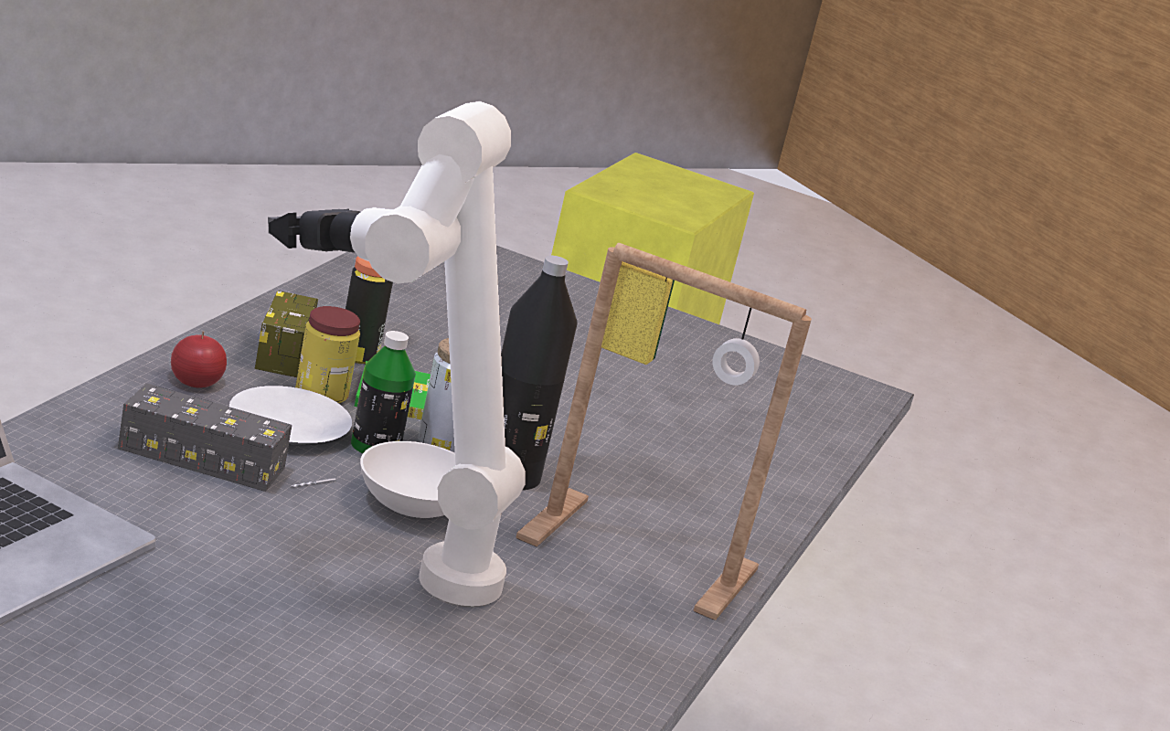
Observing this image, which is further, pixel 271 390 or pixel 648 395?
pixel 648 395

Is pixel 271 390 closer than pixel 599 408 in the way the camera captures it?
Yes

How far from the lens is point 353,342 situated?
2.619 m

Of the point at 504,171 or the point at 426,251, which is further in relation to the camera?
the point at 504,171

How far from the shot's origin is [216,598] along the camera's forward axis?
7.057ft

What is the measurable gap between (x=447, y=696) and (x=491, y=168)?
57.3 centimetres

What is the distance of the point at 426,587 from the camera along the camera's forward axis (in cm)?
225.4

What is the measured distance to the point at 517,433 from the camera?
2.506 m

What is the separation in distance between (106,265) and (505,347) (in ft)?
9.269

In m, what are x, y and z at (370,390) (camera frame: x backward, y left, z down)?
(-2.509, 0.278, 0.033)

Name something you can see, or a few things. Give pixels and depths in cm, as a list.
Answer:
- jar (329,353): 260.8 cm

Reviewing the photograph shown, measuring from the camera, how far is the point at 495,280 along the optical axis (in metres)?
2.148

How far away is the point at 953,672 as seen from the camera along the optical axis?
407.7 cm

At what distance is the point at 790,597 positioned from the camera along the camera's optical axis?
4.221 meters

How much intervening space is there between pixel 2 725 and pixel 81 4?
13.012 ft

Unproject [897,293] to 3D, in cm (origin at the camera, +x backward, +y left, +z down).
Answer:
(-620.5, -100.2, -23.0)

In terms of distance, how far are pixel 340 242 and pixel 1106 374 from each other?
4.247 metres

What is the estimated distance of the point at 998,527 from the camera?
477.2 cm
